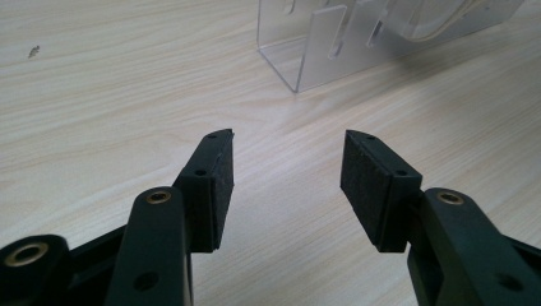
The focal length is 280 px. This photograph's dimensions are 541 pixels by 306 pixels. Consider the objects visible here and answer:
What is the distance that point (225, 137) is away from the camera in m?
0.108

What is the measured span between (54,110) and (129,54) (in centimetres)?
7.4

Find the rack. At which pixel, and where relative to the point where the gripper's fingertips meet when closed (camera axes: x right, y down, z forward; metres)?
(332, 43), offset (0.039, -0.073, 0.087)

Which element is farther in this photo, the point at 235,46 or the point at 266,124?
the point at 235,46

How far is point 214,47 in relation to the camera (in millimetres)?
248

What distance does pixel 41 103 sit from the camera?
19.3 cm

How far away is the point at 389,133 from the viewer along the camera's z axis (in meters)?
0.208

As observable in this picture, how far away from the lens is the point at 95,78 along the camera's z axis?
211 millimetres

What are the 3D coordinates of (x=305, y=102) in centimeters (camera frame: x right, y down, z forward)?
(2.7, -4.0, 21.8)

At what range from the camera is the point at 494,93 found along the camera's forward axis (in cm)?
24.9

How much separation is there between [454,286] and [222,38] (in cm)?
25.5

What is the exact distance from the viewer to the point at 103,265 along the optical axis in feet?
0.214

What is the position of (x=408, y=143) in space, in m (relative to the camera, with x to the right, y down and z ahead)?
(0.103, -0.007, 0.205)

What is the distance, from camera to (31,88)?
20.0 cm

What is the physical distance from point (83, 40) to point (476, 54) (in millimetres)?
376

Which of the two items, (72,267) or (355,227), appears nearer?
(72,267)

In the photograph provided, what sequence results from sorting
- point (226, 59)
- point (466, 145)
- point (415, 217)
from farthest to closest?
point (226, 59) > point (466, 145) > point (415, 217)

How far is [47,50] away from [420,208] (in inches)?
11.29
